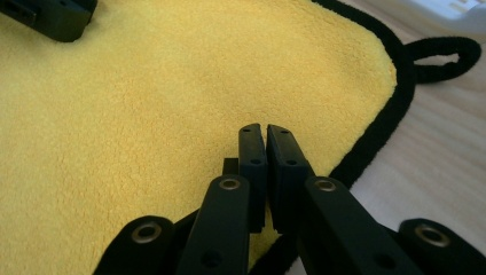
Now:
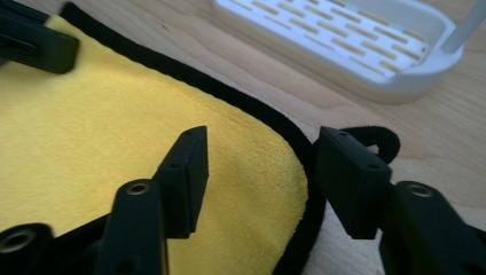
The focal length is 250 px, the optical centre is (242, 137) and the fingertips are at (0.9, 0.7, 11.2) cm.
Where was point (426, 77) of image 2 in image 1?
out of view
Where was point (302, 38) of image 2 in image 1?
out of view
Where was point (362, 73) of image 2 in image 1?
[431, 7]
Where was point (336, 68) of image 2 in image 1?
[405, 3]
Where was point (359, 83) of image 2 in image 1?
[427, 19]
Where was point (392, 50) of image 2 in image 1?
out of view
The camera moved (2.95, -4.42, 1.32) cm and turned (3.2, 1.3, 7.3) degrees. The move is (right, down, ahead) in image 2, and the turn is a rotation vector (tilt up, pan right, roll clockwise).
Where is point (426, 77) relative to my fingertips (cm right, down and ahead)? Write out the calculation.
Same point in image 1: out of view, so can't triangulate
Depth by eye ≈ 12.7 cm
Right of the camera ≈ 9.5 cm
Down from the camera ≈ -3.1 cm
Offset = (right, down, depth) - fingertips = (9.5, -3.1, 12.7) - (0.9, 0.7, 11.2) = (8.6, -3.8, 1.5) cm
Would the fingertips close on that exact spot? no
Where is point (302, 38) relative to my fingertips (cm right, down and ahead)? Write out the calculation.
Same point in image 1: out of view, so can't triangulate
Depth by eye ≈ 15.2 cm
Right of the camera = (x - centre x) * depth / focal length = (302 - 242) * 15.2 / 250 = 3.6 cm
Down from the camera = (y - centre y) * depth / focal length = (38 - 137) * 15.2 / 250 = -6.0 cm
Offset = (right, down, depth) - fingertips = (3.6, -6.0, 15.2) - (0.9, 0.7, 11.2) = (2.7, -6.7, 4.0) cm
Would the fingertips close on that exact spot? no
